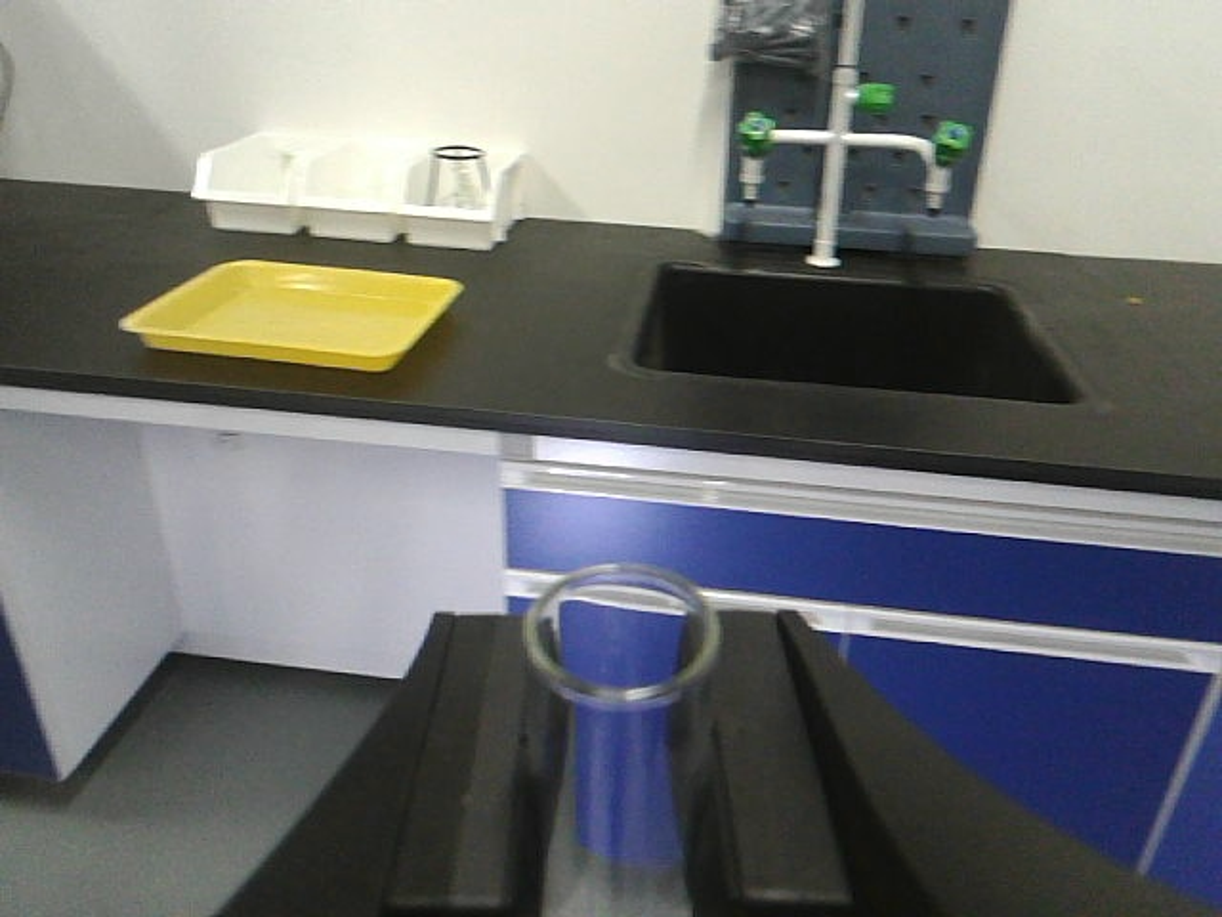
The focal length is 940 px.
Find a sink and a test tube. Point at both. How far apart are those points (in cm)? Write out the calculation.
Sink: at (850, 335), depth ~ 144.9 cm
Test tube: at (621, 812), depth ~ 9.5 cm
Gap in the image plane ~ 40.8 cm
Depth gap = 144.9 - 9.5 = 135.4 cm
Distance = sqrt(gap in the image plane**2 + depth gap**2) = sqrt(40.8**2 + 135.4**2) = 141.4 cm
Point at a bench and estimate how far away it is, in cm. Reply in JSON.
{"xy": [556, 373], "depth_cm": 106.9}
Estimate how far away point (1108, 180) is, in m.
1.514
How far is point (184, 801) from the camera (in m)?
1.430
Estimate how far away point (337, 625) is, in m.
1.626
